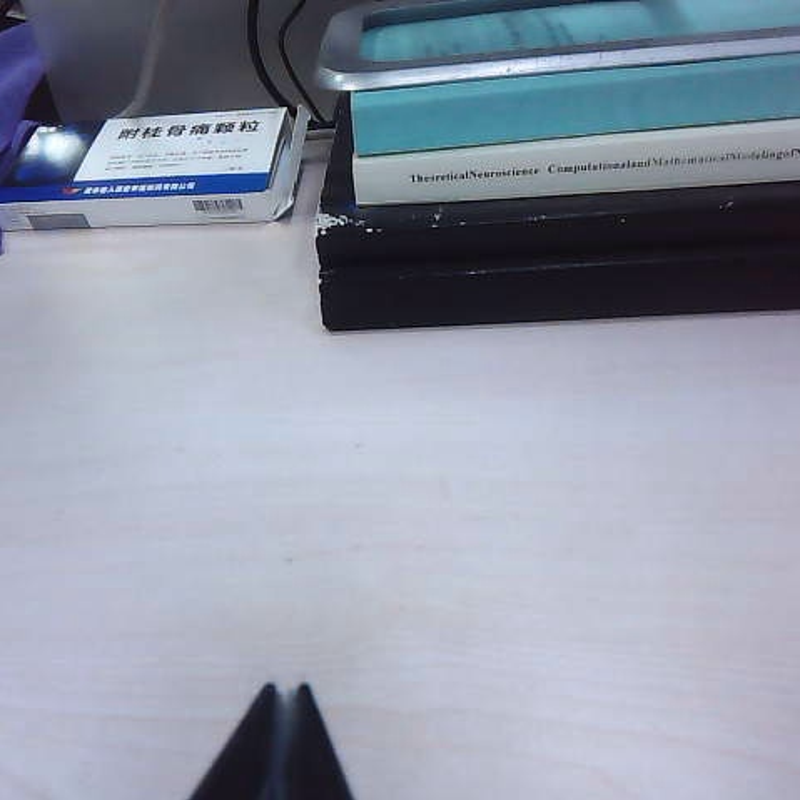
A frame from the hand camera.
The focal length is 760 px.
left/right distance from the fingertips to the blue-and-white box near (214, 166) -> left 89 mm
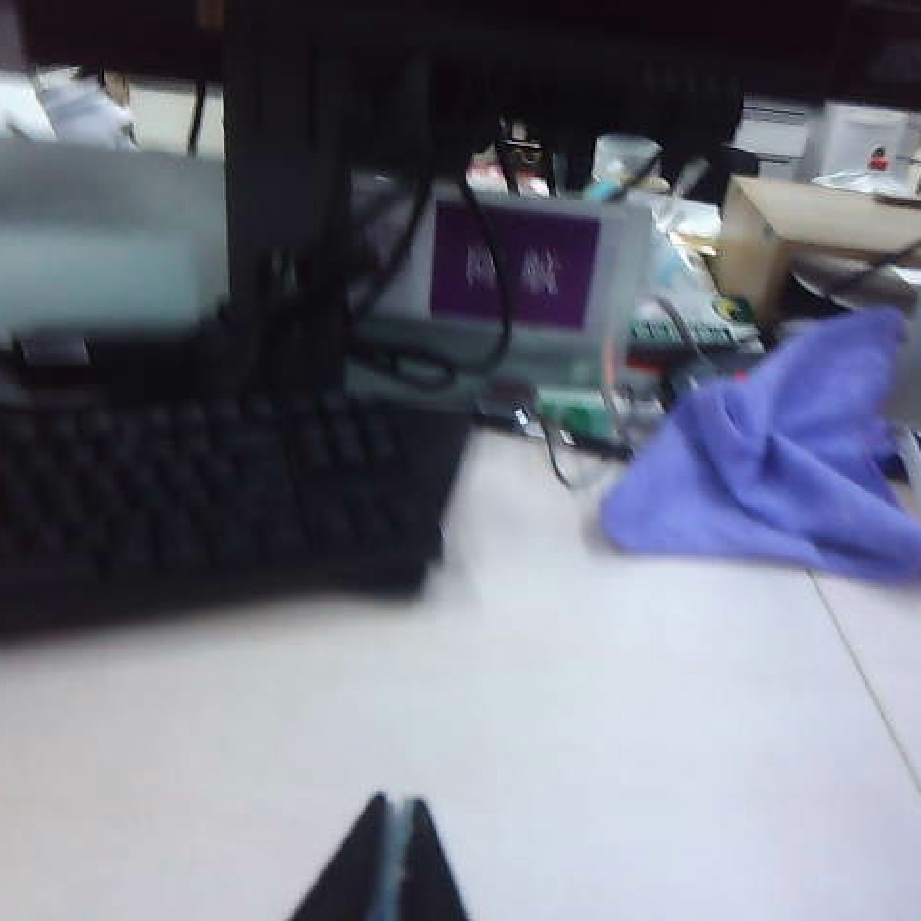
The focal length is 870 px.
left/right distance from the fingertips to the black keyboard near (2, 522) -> left 220 mm
